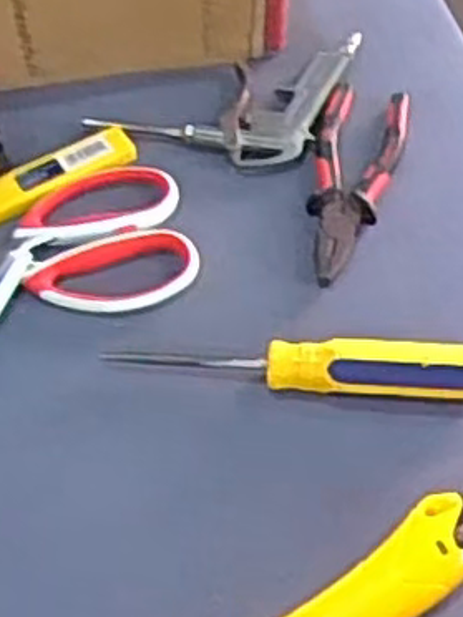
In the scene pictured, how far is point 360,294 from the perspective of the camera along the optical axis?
1.934 ft

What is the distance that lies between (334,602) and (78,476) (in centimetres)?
13.9

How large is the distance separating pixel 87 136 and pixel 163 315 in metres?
0.138

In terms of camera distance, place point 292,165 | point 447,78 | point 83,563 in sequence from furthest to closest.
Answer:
1. point 447,78
2. point 292,165
3. point 83,563

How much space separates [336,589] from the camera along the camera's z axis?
485mm

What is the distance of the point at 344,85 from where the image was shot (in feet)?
2.243

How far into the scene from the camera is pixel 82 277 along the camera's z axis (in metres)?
0.596

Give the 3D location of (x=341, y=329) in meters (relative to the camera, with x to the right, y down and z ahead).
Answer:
(0.059, 0.011, 0.573)

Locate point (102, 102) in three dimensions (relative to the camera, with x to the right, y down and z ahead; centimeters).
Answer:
(-8.5, -13.5, 69.2)

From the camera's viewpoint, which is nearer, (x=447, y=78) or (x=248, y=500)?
(x=248, y=500)

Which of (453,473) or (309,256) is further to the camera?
(309,256)

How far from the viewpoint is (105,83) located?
696mm

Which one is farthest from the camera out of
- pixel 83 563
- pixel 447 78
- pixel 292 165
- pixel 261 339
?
pixel 447 78

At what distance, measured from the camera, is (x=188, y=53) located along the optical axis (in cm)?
70.1

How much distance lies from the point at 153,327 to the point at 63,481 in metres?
0.096

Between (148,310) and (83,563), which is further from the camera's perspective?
(148,310)

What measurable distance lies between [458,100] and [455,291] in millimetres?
172

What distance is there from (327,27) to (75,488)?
35.9 cm

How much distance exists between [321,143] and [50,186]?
165 mm

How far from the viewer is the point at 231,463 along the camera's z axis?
0.536 m

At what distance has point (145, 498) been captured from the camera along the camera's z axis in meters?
0.530

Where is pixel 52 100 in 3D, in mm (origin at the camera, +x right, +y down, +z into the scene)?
(-116, -134, 686)

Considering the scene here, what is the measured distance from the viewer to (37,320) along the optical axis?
58.4 cm
